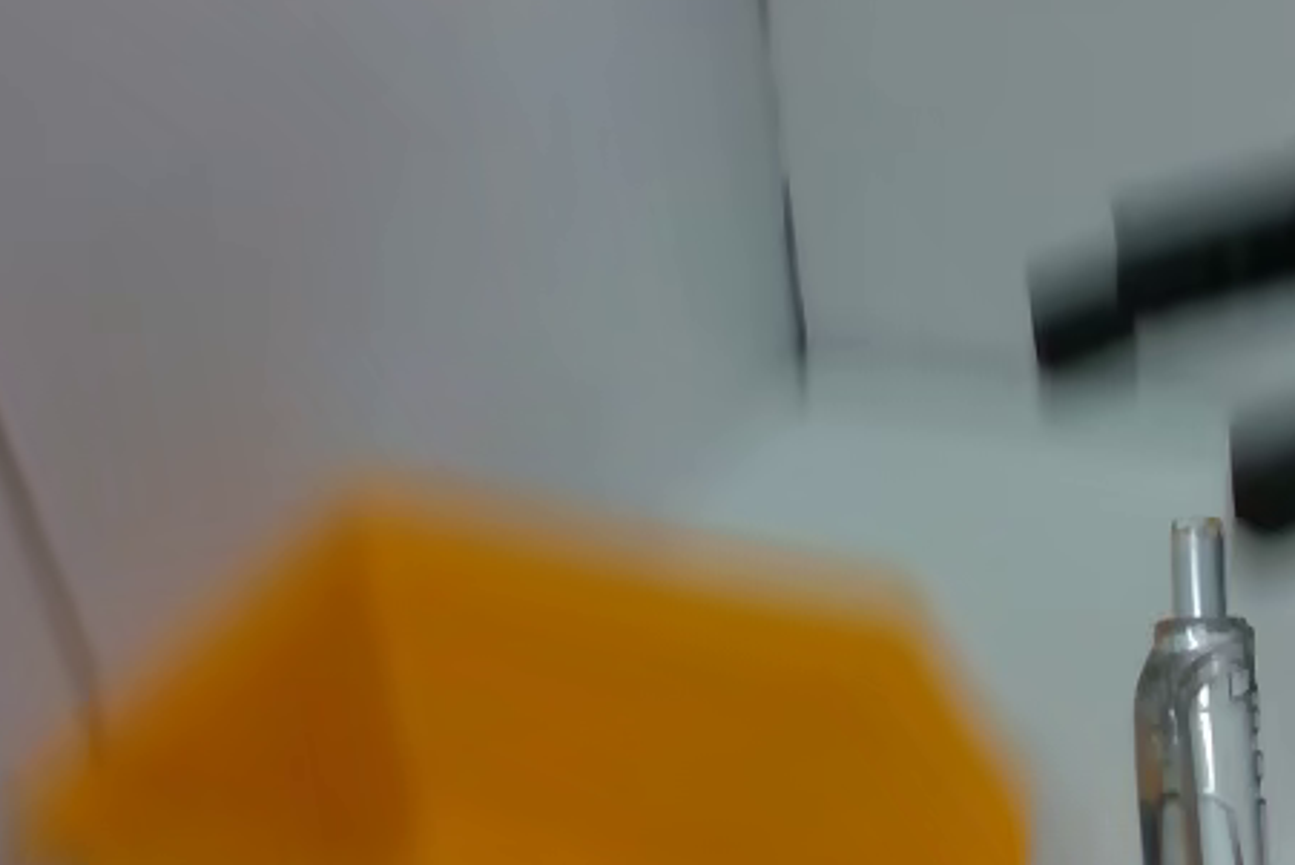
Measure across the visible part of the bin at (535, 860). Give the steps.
True size ≈ 25.1 cm
Edges: (33, 829), (1023, 829)
Size in pixels = 1023 - 33 = 990 px
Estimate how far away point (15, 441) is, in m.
0.421
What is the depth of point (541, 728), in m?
0.530
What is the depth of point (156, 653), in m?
0.472
